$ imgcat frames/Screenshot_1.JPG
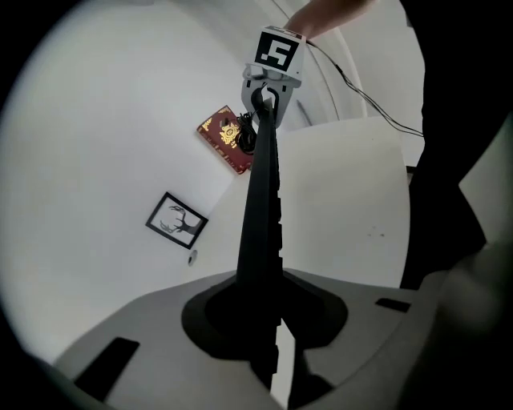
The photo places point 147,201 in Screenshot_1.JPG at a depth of 14.0 in.
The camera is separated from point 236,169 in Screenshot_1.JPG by 21.8 in.
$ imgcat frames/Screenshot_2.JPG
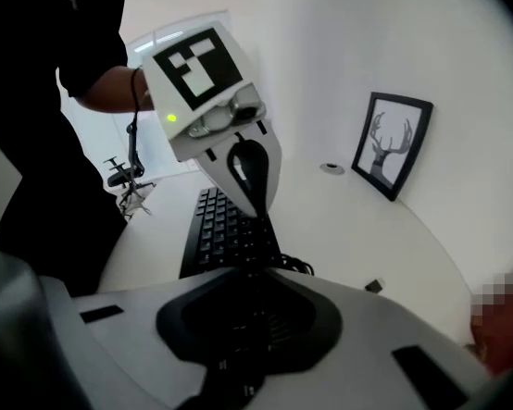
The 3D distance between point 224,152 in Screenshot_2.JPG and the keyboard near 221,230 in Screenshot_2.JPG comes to 3.9 in.
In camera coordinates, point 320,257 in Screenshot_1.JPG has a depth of 7.1 in.
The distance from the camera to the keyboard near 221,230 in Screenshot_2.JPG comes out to 7.0 in.
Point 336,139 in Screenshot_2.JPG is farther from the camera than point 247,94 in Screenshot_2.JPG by 12.6 in.
